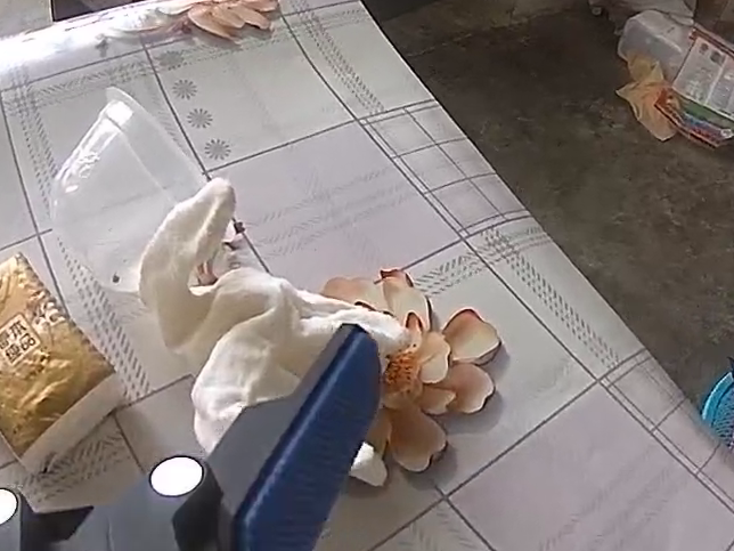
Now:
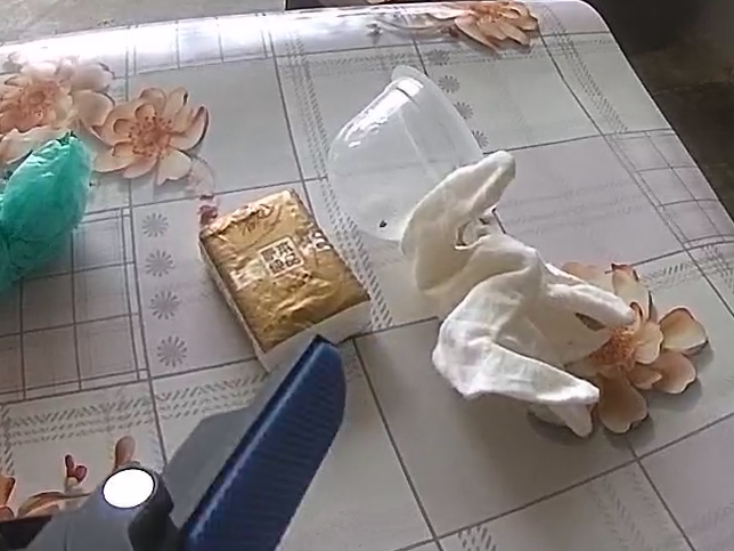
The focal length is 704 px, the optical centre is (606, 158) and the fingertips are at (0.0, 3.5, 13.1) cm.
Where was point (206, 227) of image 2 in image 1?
out of view
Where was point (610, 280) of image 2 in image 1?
[380, 291]
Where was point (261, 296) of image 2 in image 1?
[3, 391]
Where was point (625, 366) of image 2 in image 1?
[412, 391]
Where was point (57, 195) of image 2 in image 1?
out of view
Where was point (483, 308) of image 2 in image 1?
[230, 367]
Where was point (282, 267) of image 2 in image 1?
[18, 352]
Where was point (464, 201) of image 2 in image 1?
[187, 243]
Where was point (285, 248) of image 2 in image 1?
[18, 328]
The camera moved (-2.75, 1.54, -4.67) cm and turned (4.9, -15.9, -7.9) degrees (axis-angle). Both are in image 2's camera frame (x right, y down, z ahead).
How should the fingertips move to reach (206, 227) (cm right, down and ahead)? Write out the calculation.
Same point in image 1: out of view, so can't triangulate
Depth ≈ 28.0 cm
Right of the camera ≈ -18.1 cm
Down from the camera ≈ 3.1 cm
From the fingertips = (right, down, depth) - fingertips = (-18.1, 3.1, 28.0) - (0.0, 3.5, 13.1) = (-18.1, -0.4, 14.9) cm
Is that point where the fingertips would close? no
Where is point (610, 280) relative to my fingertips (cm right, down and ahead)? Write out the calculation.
Same point in image 1: (380, 291)
Lens distortion: too large to triangulate
Depth ≈ 37.2 cm
Right of the camera = (x - centre x) · depth / focal length = (610 - 606) · 37.2 / 704 = 0.2 cm
Down from the camera = (y - centre y) · depth / focal length = (280 - 158) · 37.2 / 704 = 6.4 cm
From the fingertips = (right, down, depth) - fingertips = (0.2, 6.4, 37.2) - (0.0, 3.5, 13.1) = (0.2, 2.9, 24.1) cm
Is that point where the fingertips would close? no
